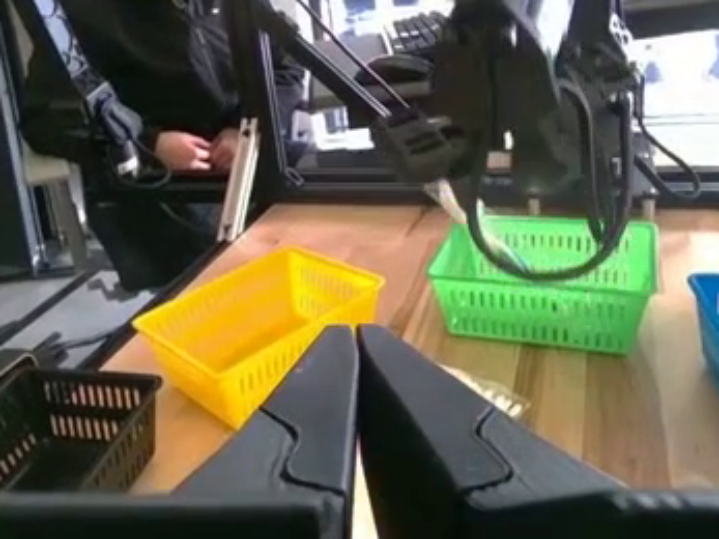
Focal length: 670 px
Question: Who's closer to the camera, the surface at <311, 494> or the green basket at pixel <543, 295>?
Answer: surface at <311, 494>

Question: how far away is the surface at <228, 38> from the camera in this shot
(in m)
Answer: 0.733

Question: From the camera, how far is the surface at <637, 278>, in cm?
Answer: 50.1

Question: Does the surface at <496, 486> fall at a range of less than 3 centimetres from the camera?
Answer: no

